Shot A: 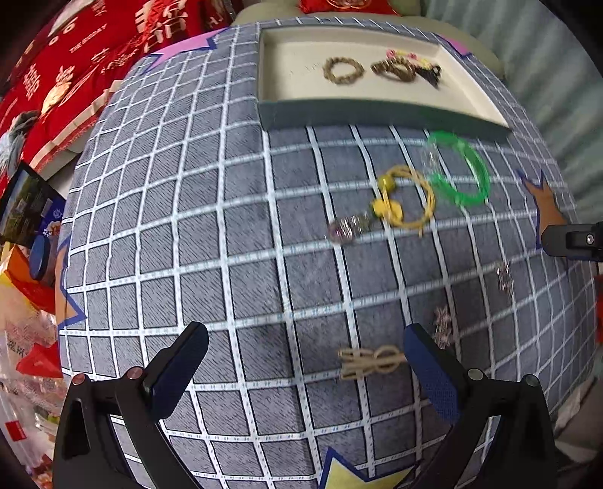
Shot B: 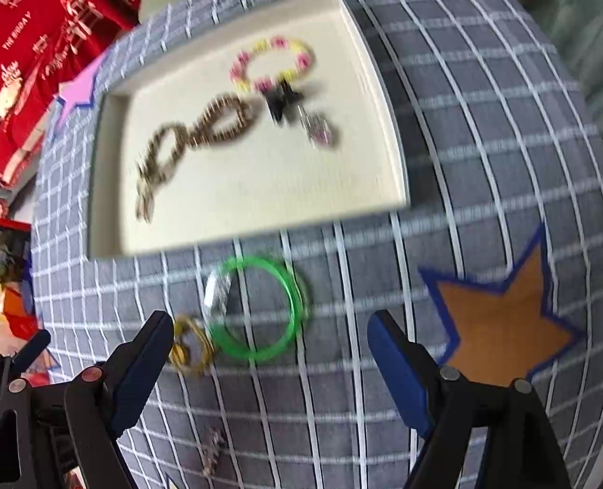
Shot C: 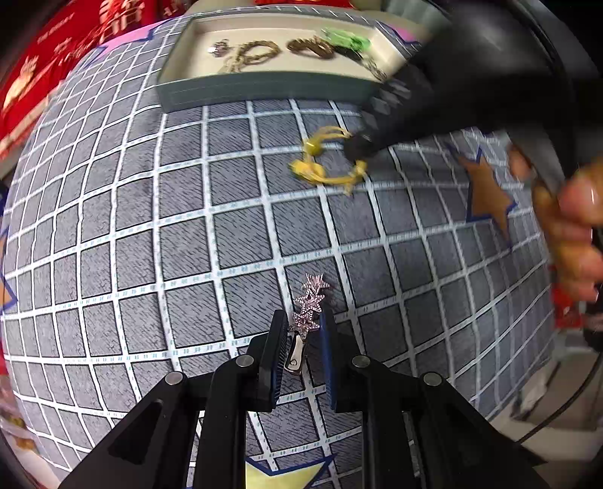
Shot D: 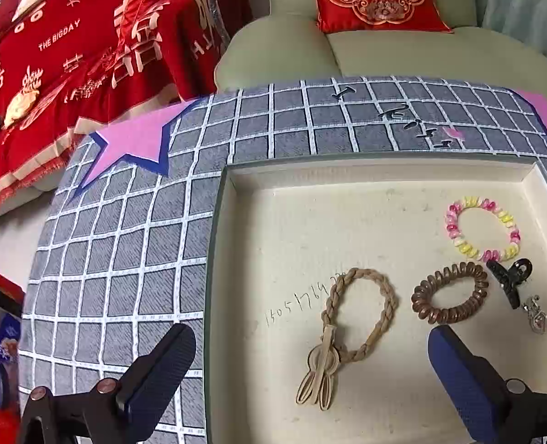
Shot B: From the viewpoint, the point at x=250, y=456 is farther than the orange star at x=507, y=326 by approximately 4.6 cm.
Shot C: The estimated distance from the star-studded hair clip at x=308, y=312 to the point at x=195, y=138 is 16.3 cm.
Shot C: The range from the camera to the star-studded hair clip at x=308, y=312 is 14.2 cm.
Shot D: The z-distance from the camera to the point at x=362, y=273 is 18.1 cm.
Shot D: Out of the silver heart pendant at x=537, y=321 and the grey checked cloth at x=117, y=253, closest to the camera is the silver heart pendant.
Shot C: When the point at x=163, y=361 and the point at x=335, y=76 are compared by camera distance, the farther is the point at x=335, y=76.
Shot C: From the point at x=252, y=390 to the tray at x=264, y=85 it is 21.3 cm.
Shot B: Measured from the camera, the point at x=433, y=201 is 17.9 cm away.
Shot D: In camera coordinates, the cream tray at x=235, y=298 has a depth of 19.1 cm.
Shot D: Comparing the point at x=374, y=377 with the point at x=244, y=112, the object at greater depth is the point at x=244, y=112.
